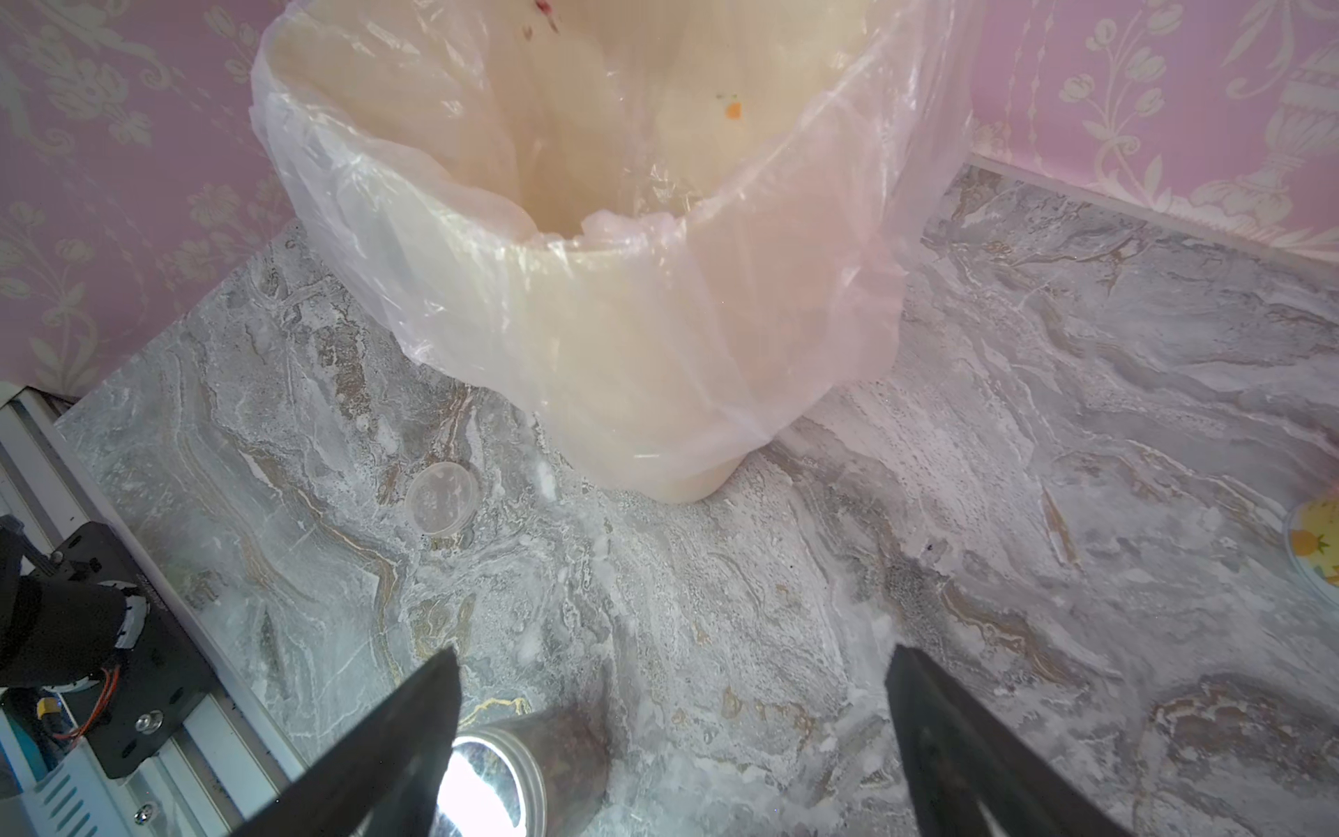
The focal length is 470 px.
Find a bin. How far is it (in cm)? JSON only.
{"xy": [653, 347], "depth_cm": 12.6}
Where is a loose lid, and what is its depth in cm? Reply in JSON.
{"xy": [440, 499], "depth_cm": 37.9}
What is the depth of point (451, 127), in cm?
18.9
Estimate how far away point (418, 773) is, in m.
0.084
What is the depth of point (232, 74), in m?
0.498
